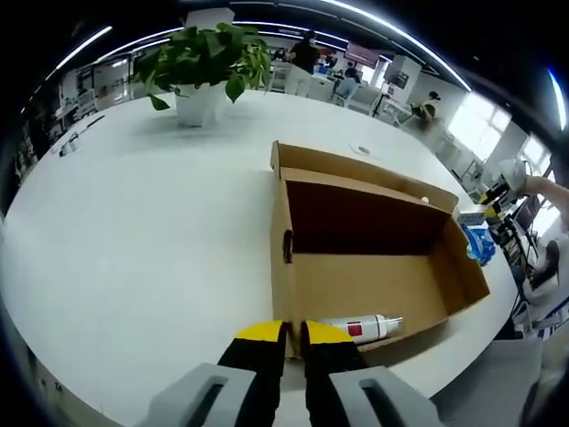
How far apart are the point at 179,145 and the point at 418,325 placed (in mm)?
556

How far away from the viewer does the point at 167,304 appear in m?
0.162

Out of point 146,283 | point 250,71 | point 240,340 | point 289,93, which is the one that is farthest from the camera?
point 289,93

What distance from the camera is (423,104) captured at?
6.132 feet

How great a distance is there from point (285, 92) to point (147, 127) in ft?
8.067

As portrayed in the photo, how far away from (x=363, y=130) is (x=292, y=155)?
535 millimetres

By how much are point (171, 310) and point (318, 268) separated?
0.171 meters

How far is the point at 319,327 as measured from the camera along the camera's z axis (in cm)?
9.1

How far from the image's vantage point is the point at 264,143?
0.424 metres

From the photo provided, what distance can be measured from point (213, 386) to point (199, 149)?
41.0 cm

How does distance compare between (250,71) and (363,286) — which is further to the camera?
(250,71)

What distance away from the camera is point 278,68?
2.298 m

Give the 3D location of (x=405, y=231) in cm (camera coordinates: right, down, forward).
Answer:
(17.1, 2.2, 23.4)

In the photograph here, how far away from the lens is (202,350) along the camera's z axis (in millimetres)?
139

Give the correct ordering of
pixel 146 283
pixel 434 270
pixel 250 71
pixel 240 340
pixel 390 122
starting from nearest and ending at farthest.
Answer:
1. pixel 240 340
2. pixel 146 283
3. pixel 434 270
4. pixel 250 71
5. pixel 390 122

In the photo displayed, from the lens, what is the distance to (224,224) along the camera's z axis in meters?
0.249

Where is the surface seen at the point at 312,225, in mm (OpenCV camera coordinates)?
(32, 14, 214)

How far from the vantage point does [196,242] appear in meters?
0.223

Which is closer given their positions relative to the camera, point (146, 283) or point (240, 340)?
point (240, 340)

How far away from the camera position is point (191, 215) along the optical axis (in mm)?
249

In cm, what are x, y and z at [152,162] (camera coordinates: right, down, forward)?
(-27.0, -11.0, 31.9)

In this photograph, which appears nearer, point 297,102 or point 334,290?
point 334,290

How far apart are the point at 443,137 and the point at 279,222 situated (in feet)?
15.766
